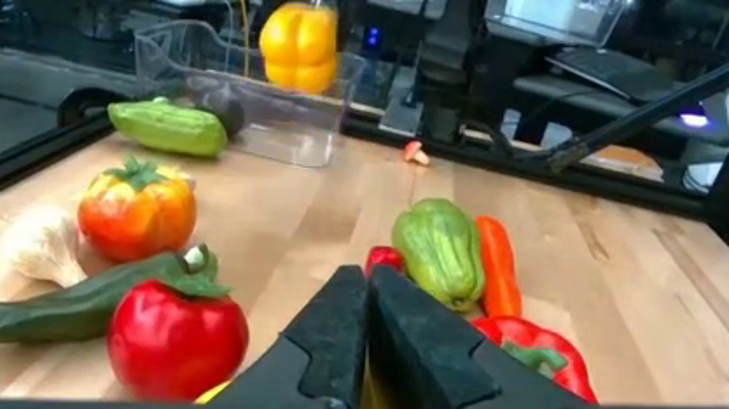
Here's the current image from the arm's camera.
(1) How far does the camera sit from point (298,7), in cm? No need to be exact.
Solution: 49 cm
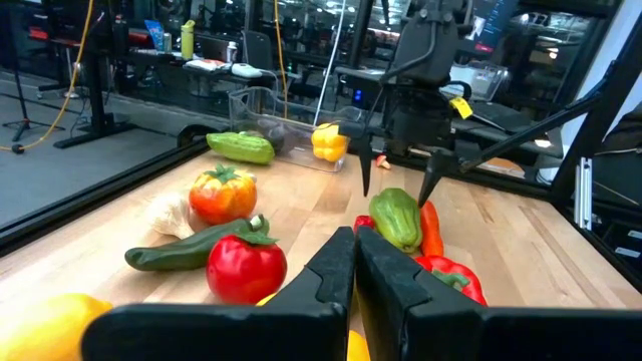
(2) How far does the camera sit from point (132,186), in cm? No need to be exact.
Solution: 46 cm
